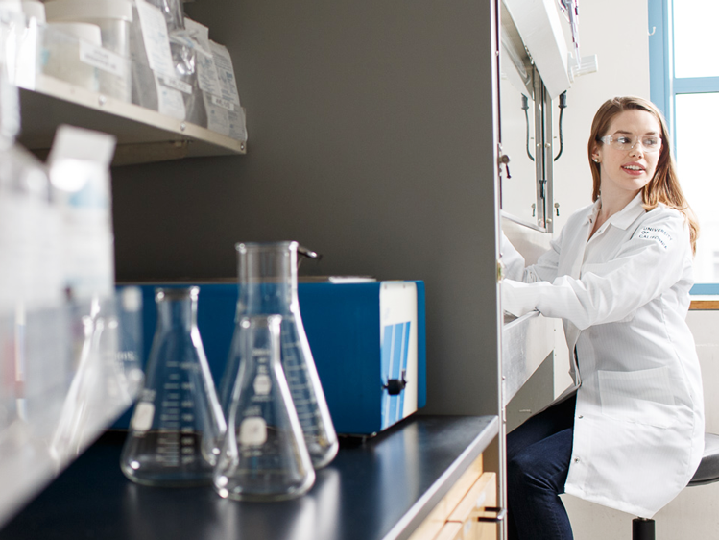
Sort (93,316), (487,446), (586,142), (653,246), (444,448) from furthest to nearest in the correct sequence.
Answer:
1. (586,142)
2. (653,246)
3. (487,446)
4. (444,448)
5. (93,316)

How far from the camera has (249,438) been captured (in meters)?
0.69

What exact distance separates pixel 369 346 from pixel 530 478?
0.88 meters

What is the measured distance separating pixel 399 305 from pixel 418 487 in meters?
0.33

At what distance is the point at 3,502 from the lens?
54cm

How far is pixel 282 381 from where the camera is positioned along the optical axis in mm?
718

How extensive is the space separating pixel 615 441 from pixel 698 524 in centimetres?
127

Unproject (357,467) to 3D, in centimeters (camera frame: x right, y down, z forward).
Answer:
(0, 23, 82)

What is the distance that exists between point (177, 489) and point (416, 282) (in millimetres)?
500

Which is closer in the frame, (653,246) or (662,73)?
(653,246)

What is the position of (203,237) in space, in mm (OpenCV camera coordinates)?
(-274, -57, 1273)

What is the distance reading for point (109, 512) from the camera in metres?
0.68

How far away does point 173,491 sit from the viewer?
74cm

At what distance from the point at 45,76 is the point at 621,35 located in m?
2.64

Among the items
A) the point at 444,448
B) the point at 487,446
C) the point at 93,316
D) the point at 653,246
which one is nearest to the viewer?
the point at 93,316

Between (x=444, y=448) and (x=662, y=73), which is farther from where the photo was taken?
(x=662, y=73)

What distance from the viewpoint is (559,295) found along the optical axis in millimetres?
1663

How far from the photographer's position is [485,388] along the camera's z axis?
115 cm

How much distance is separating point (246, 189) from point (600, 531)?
7.20 feet

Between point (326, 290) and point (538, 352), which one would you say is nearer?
point (326, 290)

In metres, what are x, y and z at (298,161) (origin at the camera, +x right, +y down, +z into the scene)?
(-0.10, -0.18, 1.22)

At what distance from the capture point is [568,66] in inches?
94.7

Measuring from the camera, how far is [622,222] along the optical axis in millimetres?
1970
